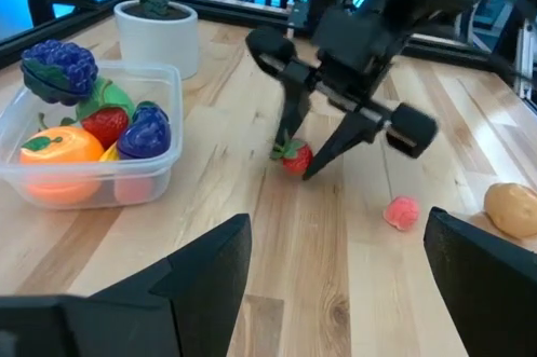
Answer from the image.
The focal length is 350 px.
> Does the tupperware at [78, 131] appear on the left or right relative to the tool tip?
left
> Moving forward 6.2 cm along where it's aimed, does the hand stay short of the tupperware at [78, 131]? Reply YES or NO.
YES
